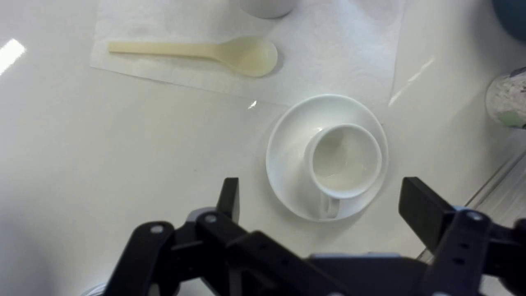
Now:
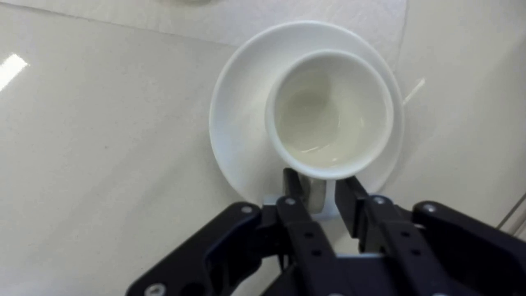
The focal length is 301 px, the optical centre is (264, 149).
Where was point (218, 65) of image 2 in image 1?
[269, 118]
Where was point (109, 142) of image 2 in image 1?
[197, 167]
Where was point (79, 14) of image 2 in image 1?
[181, 83]
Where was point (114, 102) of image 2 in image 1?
[201, 141]
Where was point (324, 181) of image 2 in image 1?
[338, 199]
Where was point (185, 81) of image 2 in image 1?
[247, 128]
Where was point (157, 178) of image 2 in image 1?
hidden
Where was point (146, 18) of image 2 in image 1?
[224, 86]
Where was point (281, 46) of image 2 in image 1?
[312, 109]
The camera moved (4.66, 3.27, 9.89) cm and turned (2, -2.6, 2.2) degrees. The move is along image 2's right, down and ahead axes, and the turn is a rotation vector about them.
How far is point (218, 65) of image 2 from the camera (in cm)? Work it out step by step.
In image 1: (269, 118)
Lens distortion: small
Corrected for the turn = (269, 118) rotated by (-2, 2.6, -2.2) degrees = (282, 128)
Parallax in x = 282 - 218 = 64 px
Pixels from centre = 282 - 264 = 18 px
Depth = (focal length * move right - pixels from centre * move ahead) / parallax = (301 * 4.66 - 18 * 9.89) / 64 = (1402.66 - 178.02) / 64 = 1224.64 / 64 = 19.1 cm
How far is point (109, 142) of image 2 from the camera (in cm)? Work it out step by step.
In image 1: (197, 167)
Lens distortion: small
Corrected for the turn = (197, 167) rotated by (-2, 2.6, -2.2) degrees = (212, 180)
Parallax in x = 212 - 109 = 103 px
Pixels from centre = 212 - 264 = -52 px
Depth = (focal length * move right - pixels from centre * move ahead) / parallax = (301 * 4.66 - (-52) * 9.89) / 103 = (1402.66 - (-514.28)) / 103 = 1916.94 / 103 = 18.6 cm
